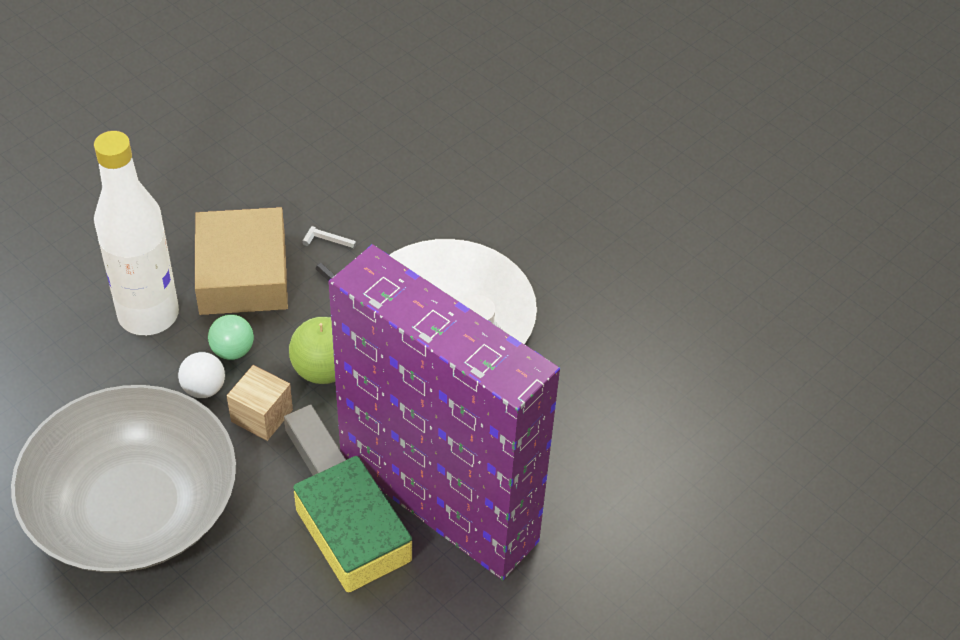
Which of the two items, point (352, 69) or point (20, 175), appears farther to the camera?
point (352, 69)

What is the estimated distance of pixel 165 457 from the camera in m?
1.397

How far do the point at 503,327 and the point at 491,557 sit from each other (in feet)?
0.879

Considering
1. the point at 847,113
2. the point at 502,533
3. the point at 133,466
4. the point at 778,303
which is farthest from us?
the point at 847,113

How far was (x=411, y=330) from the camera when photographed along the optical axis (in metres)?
1.178

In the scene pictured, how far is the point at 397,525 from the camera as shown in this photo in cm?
132.0

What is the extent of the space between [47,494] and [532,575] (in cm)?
43.3

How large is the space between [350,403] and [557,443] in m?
0.218

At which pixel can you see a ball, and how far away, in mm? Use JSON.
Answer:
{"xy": [230, 337], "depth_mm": 1445}

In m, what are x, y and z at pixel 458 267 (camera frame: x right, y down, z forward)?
(-0.022, -0.053, 1.548)

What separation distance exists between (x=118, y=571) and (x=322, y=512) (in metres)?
0.177

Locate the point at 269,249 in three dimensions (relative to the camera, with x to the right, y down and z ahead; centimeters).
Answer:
(-20.8, -6.9, 151.1)

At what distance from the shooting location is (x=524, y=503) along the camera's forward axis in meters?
1.267

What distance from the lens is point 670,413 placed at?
1.452m

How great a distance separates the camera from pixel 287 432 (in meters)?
1.420

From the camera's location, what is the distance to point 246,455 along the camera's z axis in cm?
140.7

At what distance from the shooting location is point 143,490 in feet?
4.512

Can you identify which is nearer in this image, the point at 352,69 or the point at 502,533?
the point at 502,533
